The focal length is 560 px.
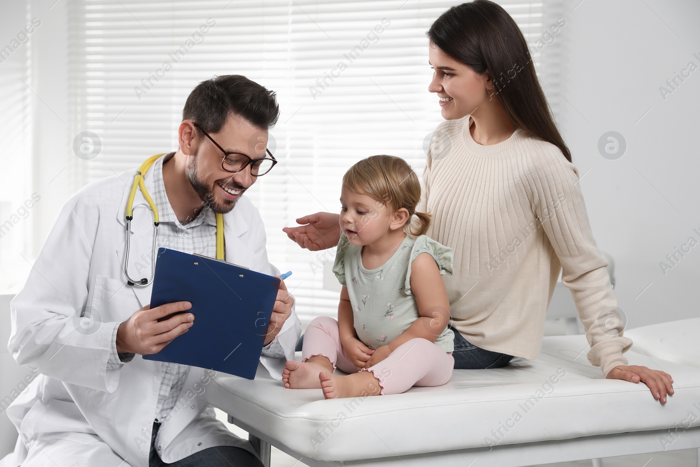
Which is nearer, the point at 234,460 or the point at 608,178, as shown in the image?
the point at 234,460

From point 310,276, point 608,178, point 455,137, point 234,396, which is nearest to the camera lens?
point 234,396

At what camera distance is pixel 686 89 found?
2.58m

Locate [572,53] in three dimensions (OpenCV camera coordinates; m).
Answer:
(1.14, -0.92, 2.88)

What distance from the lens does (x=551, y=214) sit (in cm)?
136

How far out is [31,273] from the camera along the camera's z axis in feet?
3.92

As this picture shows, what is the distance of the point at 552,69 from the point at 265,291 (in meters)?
2.43

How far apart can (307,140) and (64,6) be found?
1.76 metres

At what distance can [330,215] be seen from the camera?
5.28 ft

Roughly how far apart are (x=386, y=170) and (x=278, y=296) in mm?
399

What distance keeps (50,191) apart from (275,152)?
1.49m

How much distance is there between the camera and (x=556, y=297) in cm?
243

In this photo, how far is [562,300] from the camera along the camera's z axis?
2.45 m

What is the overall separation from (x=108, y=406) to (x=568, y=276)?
1.13m

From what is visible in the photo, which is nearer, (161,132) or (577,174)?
(577,174)

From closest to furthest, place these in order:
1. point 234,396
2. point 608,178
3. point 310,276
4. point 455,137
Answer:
point 234,396, point 455,137, point 608,178, point 310,276

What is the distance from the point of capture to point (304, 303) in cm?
334

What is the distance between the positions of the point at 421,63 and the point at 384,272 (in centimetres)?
209

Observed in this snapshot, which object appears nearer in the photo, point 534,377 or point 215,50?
point 534,377

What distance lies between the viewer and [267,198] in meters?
3.38

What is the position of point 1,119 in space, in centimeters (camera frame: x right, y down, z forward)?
(-211, -69, 340)

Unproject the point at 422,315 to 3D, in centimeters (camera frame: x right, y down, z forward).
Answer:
(17, 20, 134)

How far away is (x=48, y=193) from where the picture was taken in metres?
3.54
